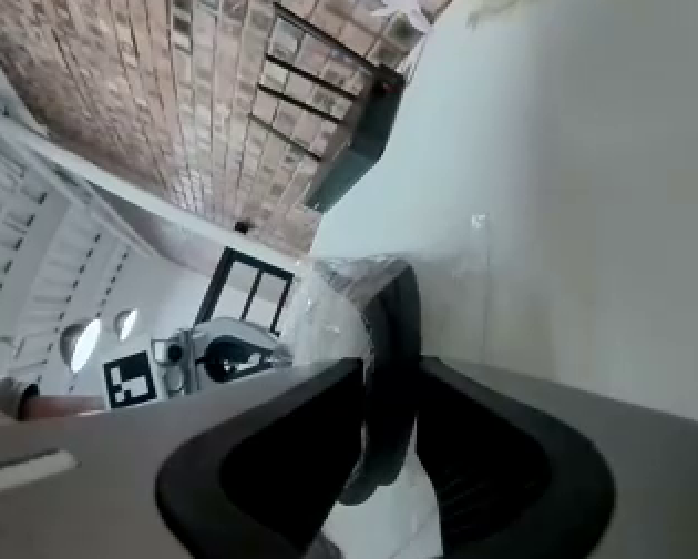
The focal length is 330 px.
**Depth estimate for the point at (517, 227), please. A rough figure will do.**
Roughly 16 centimeters from the viewpoint.

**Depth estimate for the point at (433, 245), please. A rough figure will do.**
Roughly 23 centimeters from the viewpoint.

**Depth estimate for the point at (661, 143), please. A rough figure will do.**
Roughly 9 centimeters from the viewpoint.

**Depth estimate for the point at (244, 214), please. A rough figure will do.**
Roughly 166 centimeters from the viewpoint.

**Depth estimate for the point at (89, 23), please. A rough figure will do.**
Roughly 61 centimeters from the viewpoint.

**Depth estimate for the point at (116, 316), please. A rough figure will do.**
Roughly 412 centimeters from the viewpoint.

